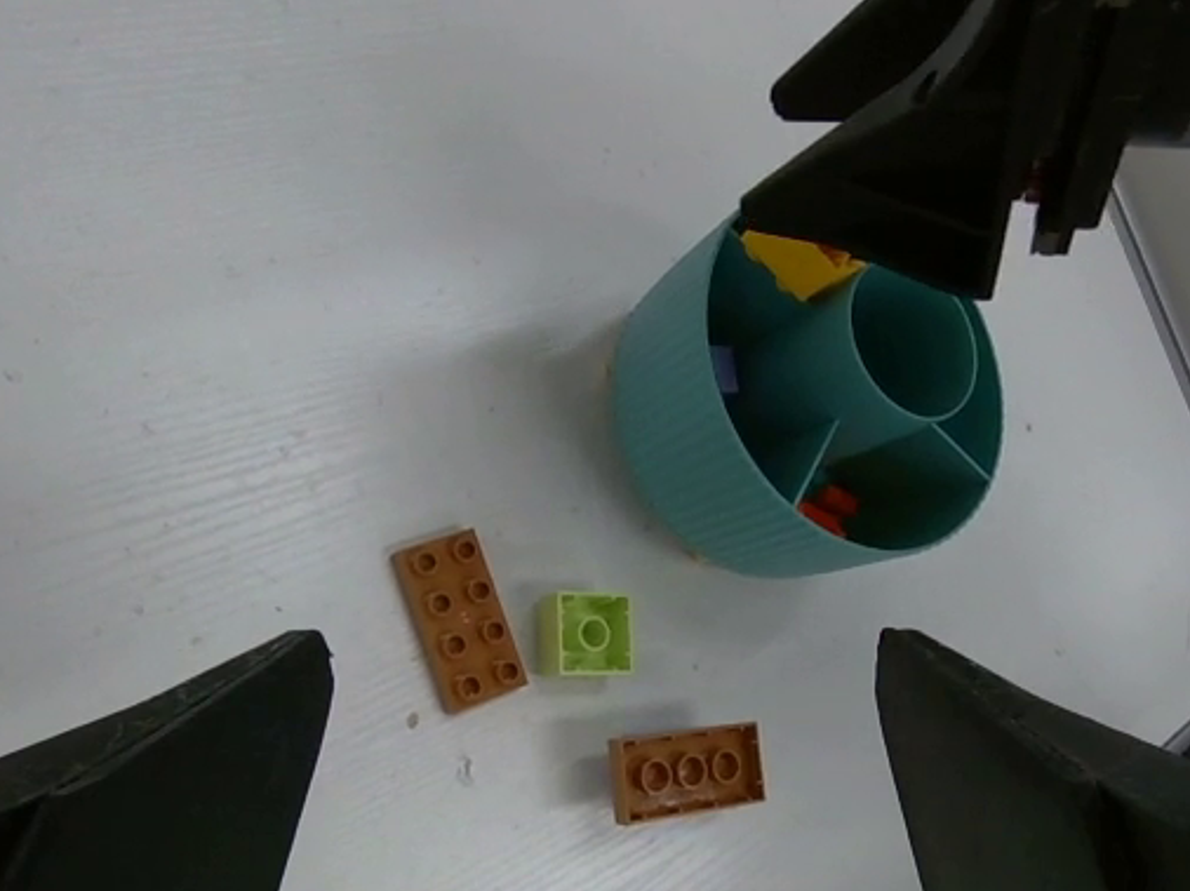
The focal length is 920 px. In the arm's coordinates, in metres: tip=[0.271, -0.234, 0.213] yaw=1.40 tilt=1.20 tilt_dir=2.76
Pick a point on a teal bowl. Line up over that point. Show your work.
Teal bowl: pixel (723, 466)
Spot straight below the gripper: (345, 725)
Offset right in the picture ~ 0.106 m
Offset up in the picture ~ 0.086 m
Picture right, in the arm's axes = (cos(yaw), sin(yaw)) = (cos(1.40), sin(1.40)) = (0.170, 0.985)
Picture up, in the arm's axes = (-sin(yaw), cos(yaw)) = (-0.985, 0.170)
Move = offset right * picture right + offset up * picture up = 0.106 * (0.170, 0.985) + 0.086 * (-0.985, 0.170) = (-0.067, 0.119) m
Goal = tip + move = (0.271, -0.234) + (-0.067, 0.119) = (0.204, -0.115) m
Length of the move = sqrt((-0.067)**2 + 0.119**2) = 0.137 m
Lined up before the move (within 0.02 m)? 0.137 >= 0.02, so no
